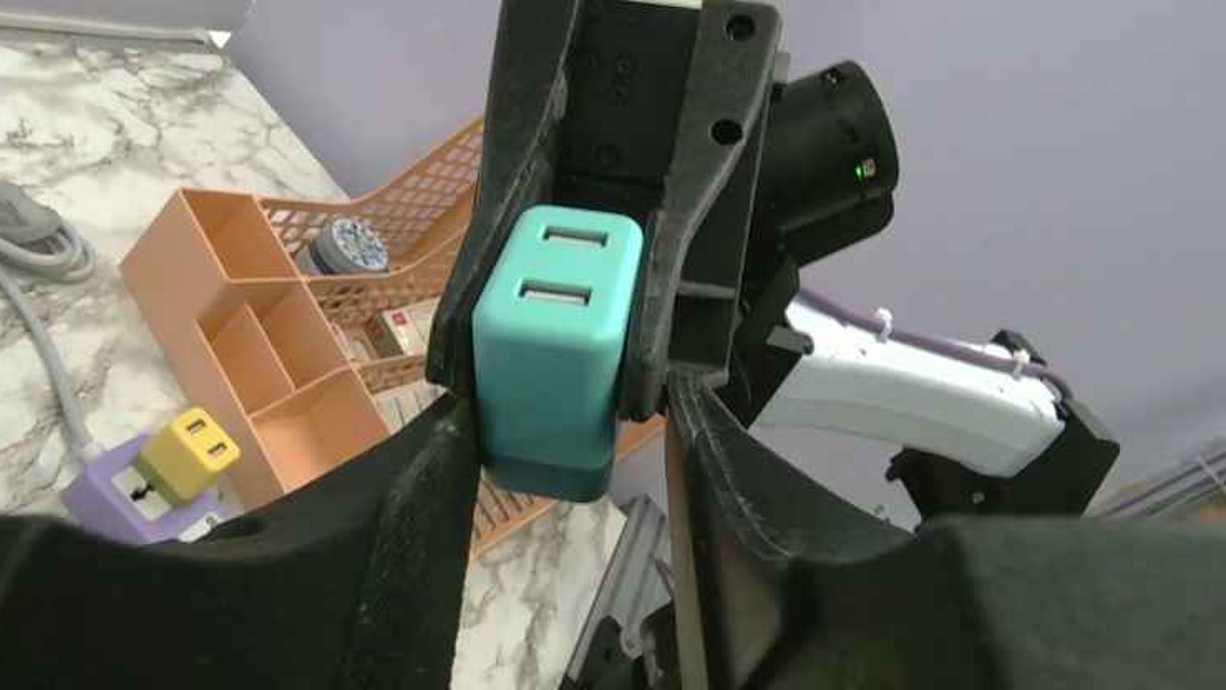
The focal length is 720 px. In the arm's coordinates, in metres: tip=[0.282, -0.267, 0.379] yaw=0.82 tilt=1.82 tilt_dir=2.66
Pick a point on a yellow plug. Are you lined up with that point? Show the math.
Yellow plug: at (189, 450)
Going straight down, the gripper lands at: (573, 390)
Error right in the picture ≈ -0.029 m
Error up in the picture ≈ 0.189 m, ignoring height (the point only appears below the landing spot because of the viewpoint)
Picture right, in the arm's axes = (cos(yaw), sin(yaw)) = (cos(0.82), sin(0.82)) = (0.682, 0.731)
Picture up, in the arm's axes = (-sin(yaw), cos(yaw)) = (-0.731, 0.682)
Move = error right · picture right + error up · picture up = -0.029 · (0.682, 0.731) + 0.189 · (-0.731, 0.682) = (-0.158, 0.108) m
Goal = tip + move = (0.282, -0.267) + (-0.158, 0.108) = (0.124, -0.159) m
Length of the move = √((-0.158)² + 0.108²) = 0.191 m
Lined up (within 0.02 m)? 0.191 ≥ 0.02, so no
